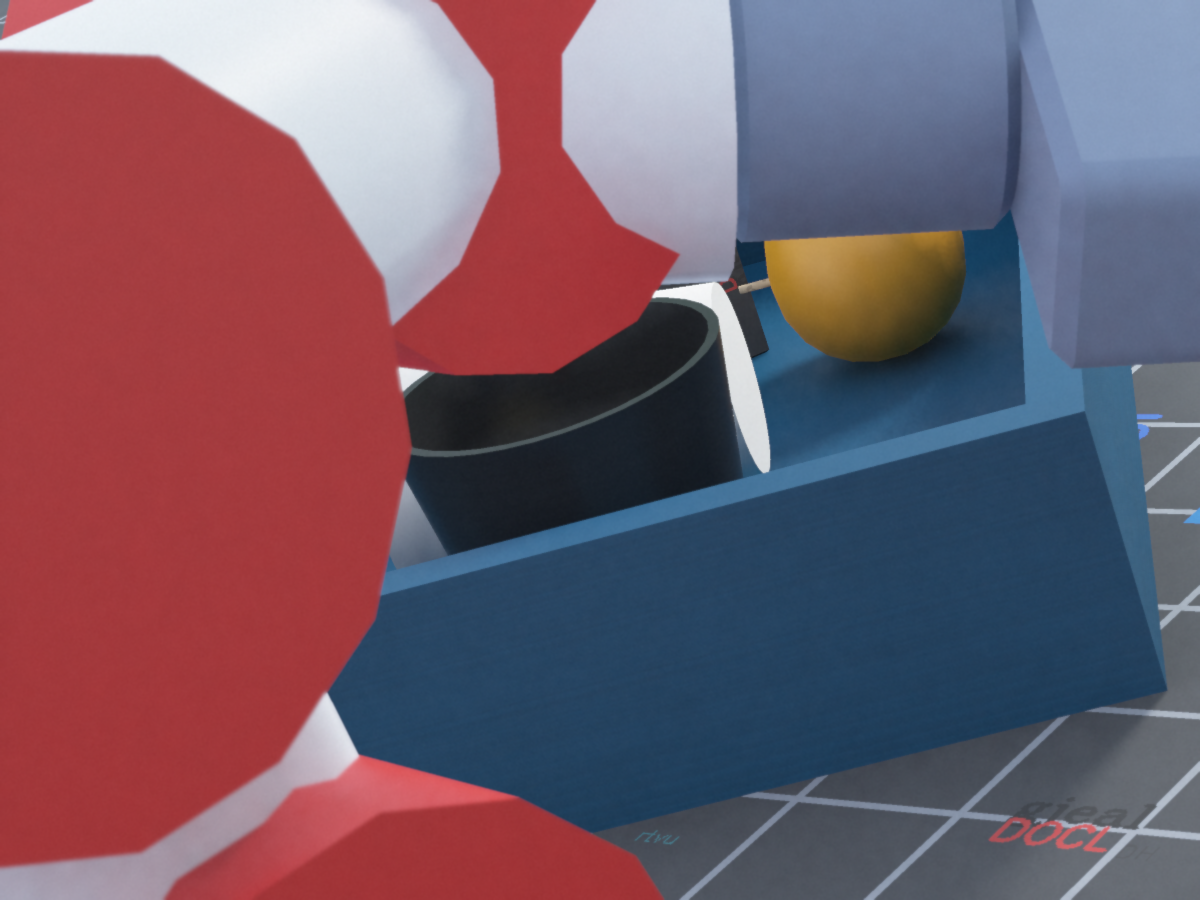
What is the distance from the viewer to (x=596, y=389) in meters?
1.06

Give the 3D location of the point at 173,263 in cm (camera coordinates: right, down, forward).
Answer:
(-5.0, -2.2, 46.3)

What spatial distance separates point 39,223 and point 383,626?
1.683 feet

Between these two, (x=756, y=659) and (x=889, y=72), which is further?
(x=756, y=659)

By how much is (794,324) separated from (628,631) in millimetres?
253

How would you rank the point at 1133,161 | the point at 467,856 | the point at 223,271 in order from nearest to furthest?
the point at 223,271
the point at 467,856
the point at 1133,161

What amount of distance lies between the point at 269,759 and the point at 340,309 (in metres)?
0.06

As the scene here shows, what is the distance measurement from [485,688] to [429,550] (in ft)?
0.46

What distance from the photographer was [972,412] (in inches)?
44.98

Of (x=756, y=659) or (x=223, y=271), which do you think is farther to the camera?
(x=756, y=659)

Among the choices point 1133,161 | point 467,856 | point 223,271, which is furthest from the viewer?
point 1133,161

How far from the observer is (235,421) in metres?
0.47

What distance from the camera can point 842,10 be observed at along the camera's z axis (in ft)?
2.38

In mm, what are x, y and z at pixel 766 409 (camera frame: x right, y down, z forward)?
(50, -12, 1197)

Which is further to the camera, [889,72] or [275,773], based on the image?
[889,72]

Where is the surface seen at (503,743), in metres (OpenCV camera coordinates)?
(-0.024, 0.072, 0.969)

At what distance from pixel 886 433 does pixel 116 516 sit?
70.2cm

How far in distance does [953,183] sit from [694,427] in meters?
0.26

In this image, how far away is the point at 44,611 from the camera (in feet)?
1.50

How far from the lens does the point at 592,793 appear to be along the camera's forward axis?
972 mm

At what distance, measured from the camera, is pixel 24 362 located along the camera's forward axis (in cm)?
45.2

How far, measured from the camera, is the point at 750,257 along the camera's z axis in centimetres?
132.5

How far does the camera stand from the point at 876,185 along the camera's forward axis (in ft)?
2.41
